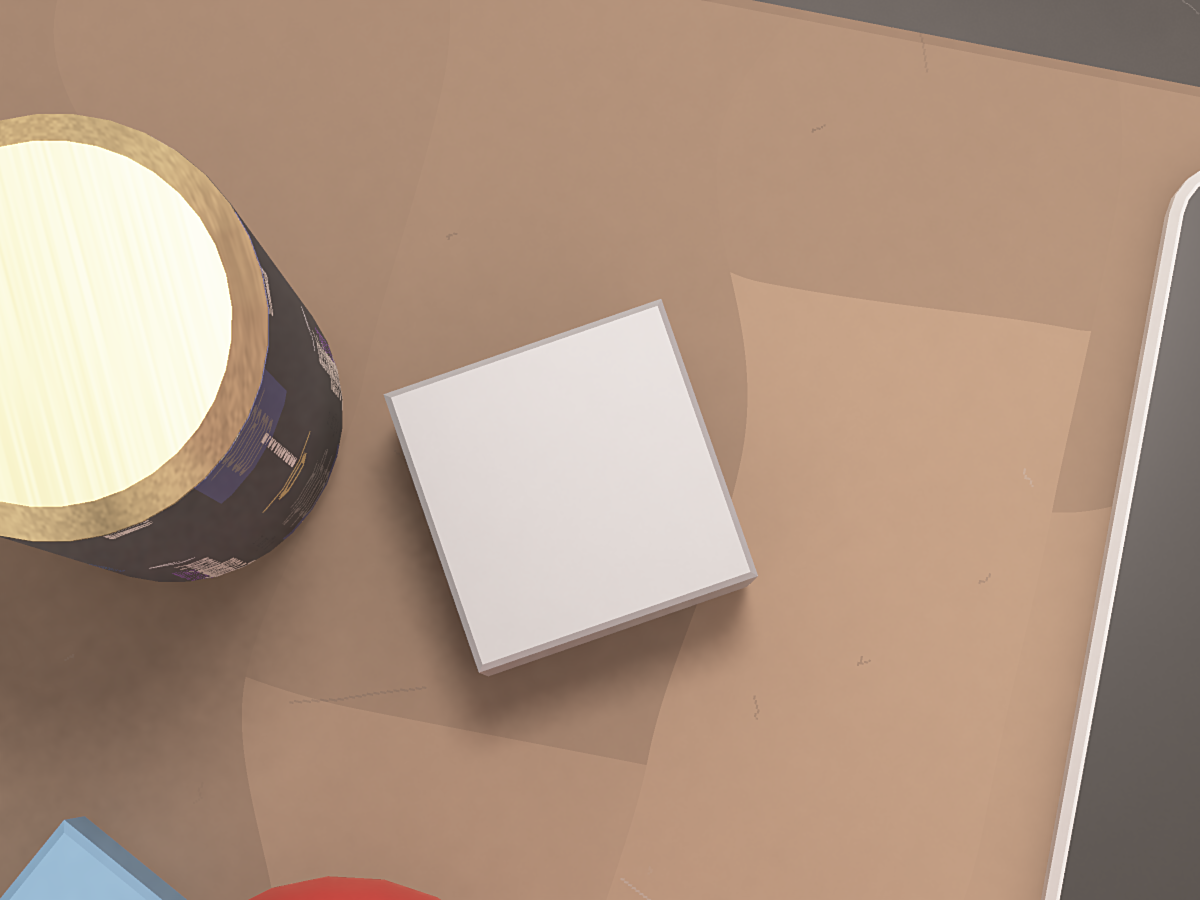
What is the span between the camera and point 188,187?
0.443 metres

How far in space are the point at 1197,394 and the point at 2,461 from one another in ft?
0.686

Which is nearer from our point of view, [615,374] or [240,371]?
[240,371]

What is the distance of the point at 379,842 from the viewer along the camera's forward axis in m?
0.569

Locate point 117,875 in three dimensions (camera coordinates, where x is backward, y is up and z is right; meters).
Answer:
(-0.545, -0.064, -0.073)

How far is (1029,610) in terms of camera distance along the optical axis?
1.876ft

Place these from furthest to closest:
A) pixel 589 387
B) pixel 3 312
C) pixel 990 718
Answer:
pixel 990 718, pixel 589 387, pixel 3 312

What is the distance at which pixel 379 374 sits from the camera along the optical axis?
575mm

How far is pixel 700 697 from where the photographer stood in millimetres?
571

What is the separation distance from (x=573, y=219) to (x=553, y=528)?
6.7cm

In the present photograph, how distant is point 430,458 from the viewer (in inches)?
20.88

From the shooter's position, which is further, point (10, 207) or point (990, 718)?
point (990, 718)

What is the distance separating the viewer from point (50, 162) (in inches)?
17.41

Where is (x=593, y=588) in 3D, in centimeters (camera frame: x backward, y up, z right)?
(-52.9, -2.0, -0.1)

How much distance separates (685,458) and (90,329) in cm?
11.8

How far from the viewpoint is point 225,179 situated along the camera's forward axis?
57.7 centimetres
